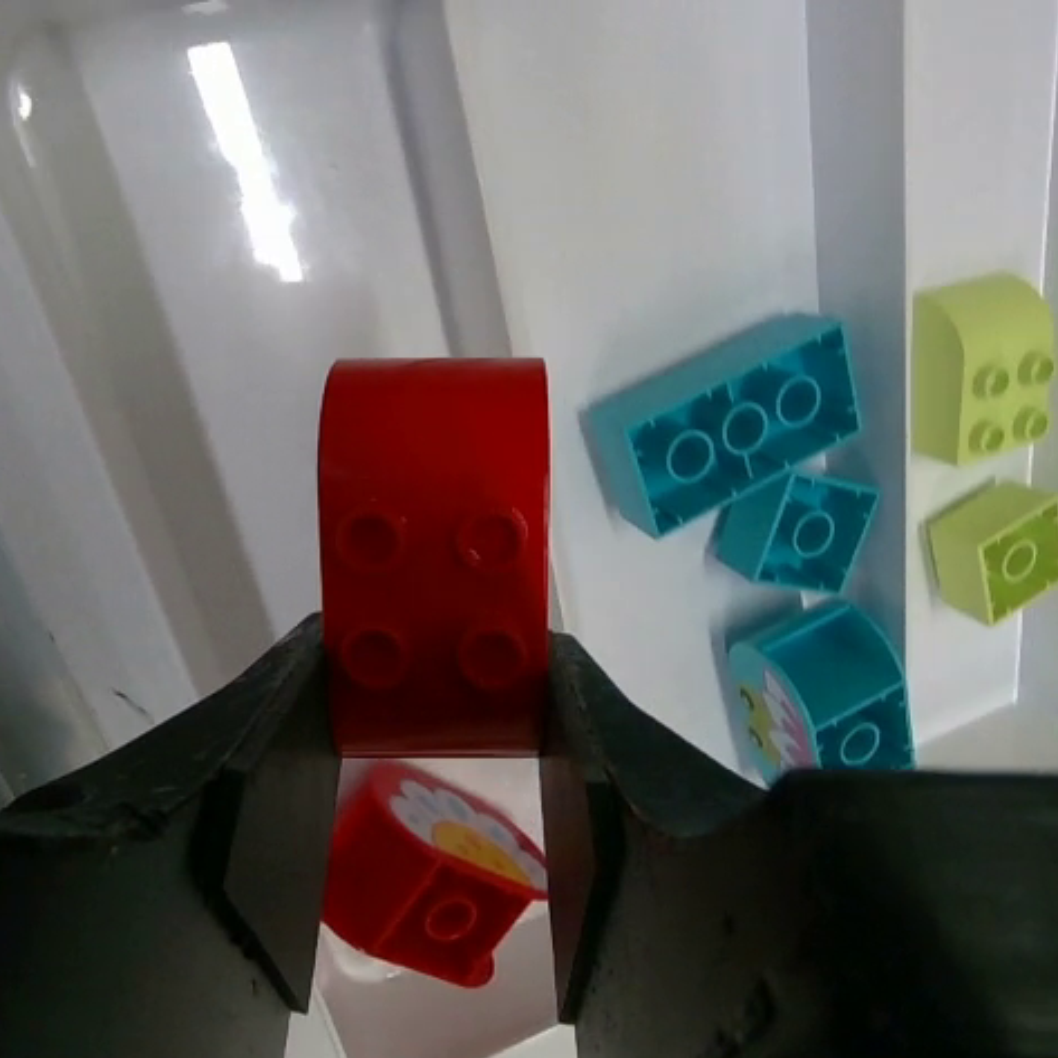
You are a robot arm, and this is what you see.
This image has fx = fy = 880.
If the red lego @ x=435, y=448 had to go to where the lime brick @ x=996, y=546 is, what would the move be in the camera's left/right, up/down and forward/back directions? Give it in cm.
16 right, 1 down, 14 forward
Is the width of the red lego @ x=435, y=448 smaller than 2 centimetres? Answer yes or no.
No
